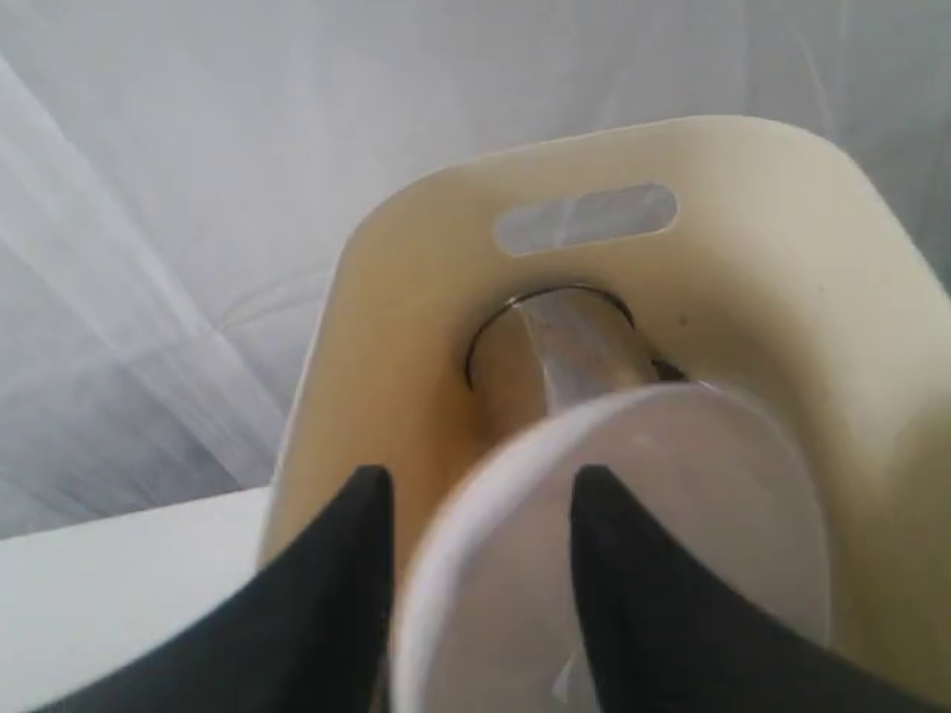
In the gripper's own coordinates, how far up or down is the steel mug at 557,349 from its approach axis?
4.9 cm down
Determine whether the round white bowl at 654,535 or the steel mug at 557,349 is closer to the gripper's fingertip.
the round white bowl
